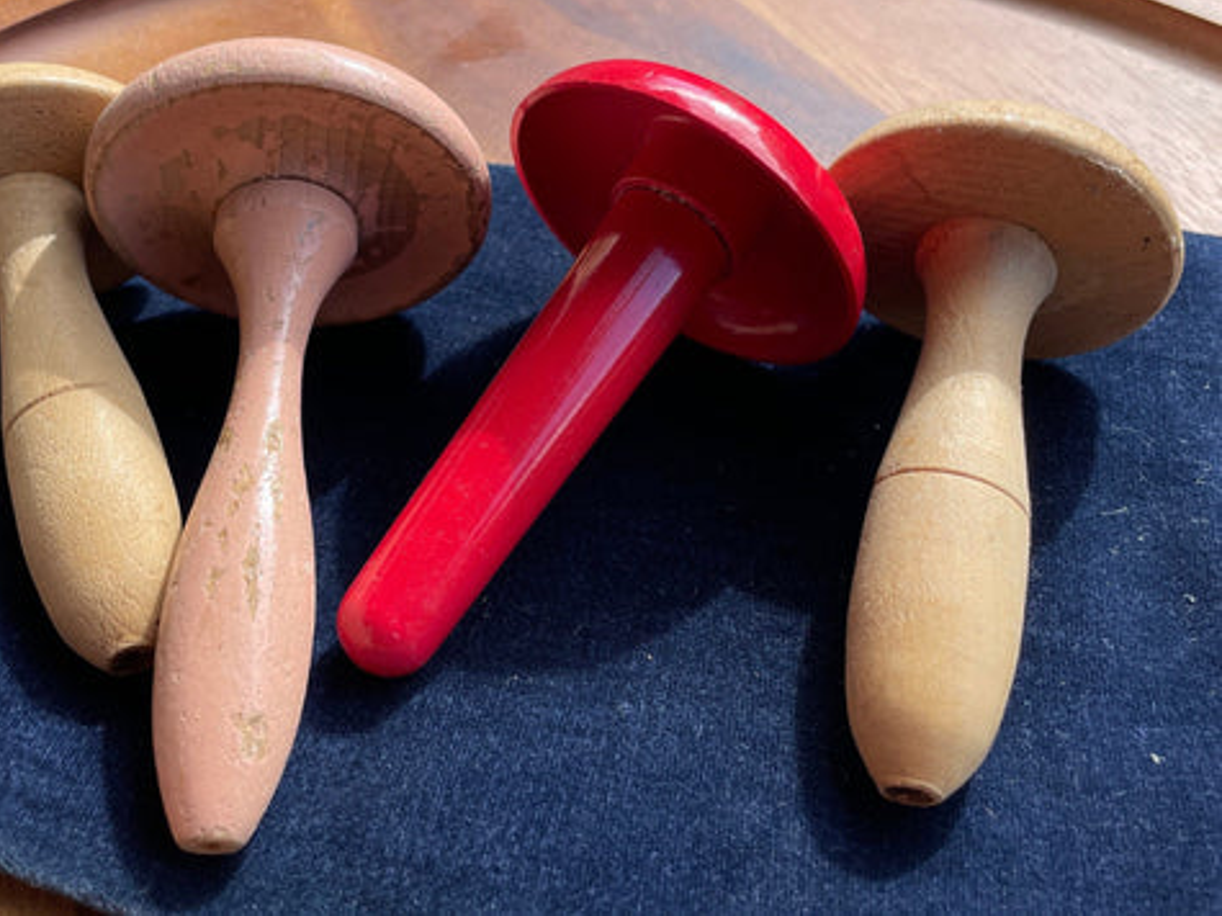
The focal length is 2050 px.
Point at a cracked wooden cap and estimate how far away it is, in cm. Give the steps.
Location: (286, 137)
Edge pixels: (91, 142), (487, 189)
Apparent size = √((487 - 91)² + (189 - 142)²) = 399 px
Actual size ≈ 7.1 cm
Depth = focal length × actual size / apparent size = 2050 × 7.1 / 399 = 36.5 cm
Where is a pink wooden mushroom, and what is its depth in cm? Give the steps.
Location: (273, 256)
Edge pixels: (212, 850), (304, 47)
Apparent size = √((304 - 212)² + (850 - 47)²) = 808 px
Actual size ≈ 14.0 cm
Depth = focal length × actual size / apparent size = 2050 × 14.0 / 808 = 35.5 cm
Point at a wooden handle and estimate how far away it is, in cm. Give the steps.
Location: (250, 533)
Edge pixels: (209, 852), (291, 183)
Apparent size = √((291 - 209)² + (852 - 183)²) = 674 px
Actual size ≈ 10.5 cm
Depth = focal length × actual size / apparent size = 2050 × 10.5 / 674 = 31.9 cm
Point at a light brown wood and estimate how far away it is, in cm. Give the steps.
Location: (958, 428)
Edge pixels: (906, 804), (1030, 109)
Apparent size = √((1030 - 906)² + (804 - 109)²) = 706 px
Actual size ≈ 12.1 cm
Depth = focal length × actual size / apparent size = 2050 × 12.1 / 706 = 35.1 cm
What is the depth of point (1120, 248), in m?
0.362
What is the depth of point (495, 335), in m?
0.411
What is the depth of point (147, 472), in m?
0.342
